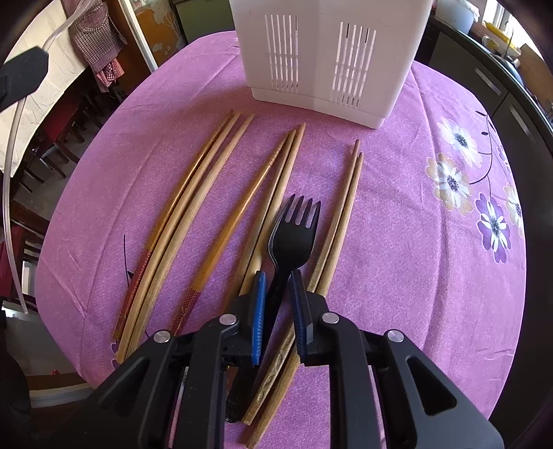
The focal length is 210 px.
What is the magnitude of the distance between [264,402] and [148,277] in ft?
0.38

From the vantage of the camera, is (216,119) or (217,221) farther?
(216,119)

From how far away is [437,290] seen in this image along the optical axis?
118mm

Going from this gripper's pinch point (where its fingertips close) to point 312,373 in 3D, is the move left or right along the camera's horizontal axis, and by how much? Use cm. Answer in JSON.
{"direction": "right", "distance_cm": 2.2}

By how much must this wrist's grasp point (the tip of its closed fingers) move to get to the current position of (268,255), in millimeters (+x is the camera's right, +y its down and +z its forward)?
(-5, -19, 6)

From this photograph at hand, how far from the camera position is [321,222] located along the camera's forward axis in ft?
0.46

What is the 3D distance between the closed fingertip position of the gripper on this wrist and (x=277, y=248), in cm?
2.4

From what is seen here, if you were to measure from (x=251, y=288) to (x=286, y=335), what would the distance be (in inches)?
1.43

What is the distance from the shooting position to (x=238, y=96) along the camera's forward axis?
194 mm

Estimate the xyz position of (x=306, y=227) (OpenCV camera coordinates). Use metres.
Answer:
(0.020, 0.000, 0.135)

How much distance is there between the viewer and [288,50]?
12.1cm

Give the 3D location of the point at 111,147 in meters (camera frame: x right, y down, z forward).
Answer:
(-0.198, -0.097, 0.189)

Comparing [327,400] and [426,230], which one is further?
[426,230]

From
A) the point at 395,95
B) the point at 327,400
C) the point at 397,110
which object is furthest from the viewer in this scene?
the point at 397,110

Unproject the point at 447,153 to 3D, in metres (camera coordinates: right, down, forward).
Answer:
(0.180, -0.077, 0.157)

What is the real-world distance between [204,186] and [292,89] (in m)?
0.12

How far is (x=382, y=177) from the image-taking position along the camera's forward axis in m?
0.15

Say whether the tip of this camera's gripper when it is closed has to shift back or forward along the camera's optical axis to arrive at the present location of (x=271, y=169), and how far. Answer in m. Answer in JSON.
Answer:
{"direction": "forward", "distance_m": 0.028}

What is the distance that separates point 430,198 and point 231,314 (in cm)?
17.0

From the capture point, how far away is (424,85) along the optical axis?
0.20 m

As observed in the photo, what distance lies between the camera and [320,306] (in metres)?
0.09

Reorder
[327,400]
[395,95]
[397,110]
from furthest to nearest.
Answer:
1. [397,110]
2. [395,95]
3. [327,400]

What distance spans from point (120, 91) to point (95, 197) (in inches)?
82.12

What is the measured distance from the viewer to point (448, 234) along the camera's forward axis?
130mm

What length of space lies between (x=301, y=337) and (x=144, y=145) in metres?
0.22

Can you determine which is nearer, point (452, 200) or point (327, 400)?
point (327, 400)

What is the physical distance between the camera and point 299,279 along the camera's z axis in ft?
0.35
